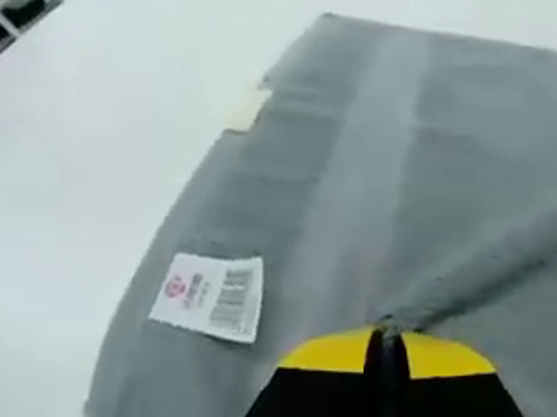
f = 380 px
<question>distance from camera to the towel at x=507, y=190? Round it.</question>
<answer>15 centimetres.</answer>
<question>What's the depth of the spot at pixel x=205, y=169 in this frame? Round it.</question>
<answer>19 centimetres.</answer>
<question>If I'm looking through this camera, how far away is the spot at pixel x=289, y=382? Round it.</question>
<answer>9 centimetres.</answer>
<question>the depth at the spot at pixel x=443, y=154? Round it.</question>
<answer>18 centimetres.</answer>
<question>I want the one farther from the camera, the spot at pixel x=253, y=154 or the spot at pixel x=230, y=358.</question>
<answer>The spot at pixel x=253, y=154.</answer>
<question>how about the spot at pixel x=377, y=272, is it farther than 27 centimetres from the camera</question>
<answer>No.</answer>
<question>how far is the spot at pixel x=253, y=154 from the towel at x=507, y=190 in real life
Round it.</question>
<answer>13 centimetres.</answer>
